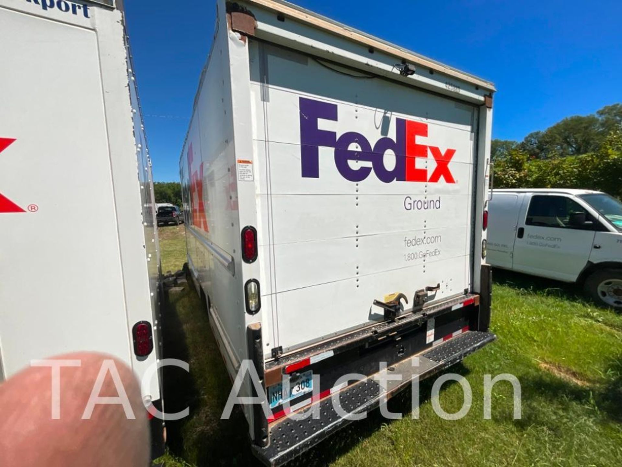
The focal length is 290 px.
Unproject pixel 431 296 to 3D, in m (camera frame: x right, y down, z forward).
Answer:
(1.24, 0.65, 2.97)

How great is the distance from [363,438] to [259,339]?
154cm

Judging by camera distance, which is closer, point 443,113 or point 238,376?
point 238,376

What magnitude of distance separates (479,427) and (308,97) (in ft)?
10.5

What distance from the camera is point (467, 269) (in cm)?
330

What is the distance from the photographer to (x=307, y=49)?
6.51 feet

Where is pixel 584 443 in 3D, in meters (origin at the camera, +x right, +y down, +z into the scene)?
(2.30, 1.76, 2.44)

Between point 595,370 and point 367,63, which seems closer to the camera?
point 367,63

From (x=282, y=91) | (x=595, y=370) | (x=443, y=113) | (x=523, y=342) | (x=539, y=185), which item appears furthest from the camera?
(x=539, y=185)

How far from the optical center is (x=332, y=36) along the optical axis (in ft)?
6.69

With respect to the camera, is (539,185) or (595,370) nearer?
(595,370)

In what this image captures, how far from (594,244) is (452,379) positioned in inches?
166

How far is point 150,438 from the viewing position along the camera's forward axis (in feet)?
5.74

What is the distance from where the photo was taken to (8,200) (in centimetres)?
132

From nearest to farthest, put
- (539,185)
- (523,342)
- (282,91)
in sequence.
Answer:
(282,91) < (523,342) < (539,185)

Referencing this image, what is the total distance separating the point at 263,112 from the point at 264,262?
992 millimetres

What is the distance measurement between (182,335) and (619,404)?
5.58 m

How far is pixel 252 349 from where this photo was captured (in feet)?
6.14

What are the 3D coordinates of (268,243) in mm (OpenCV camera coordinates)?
(-290, 67, 1982)

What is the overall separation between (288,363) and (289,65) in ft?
6.70

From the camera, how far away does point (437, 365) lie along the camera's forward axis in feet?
8.85

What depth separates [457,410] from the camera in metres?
2.87

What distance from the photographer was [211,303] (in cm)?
407
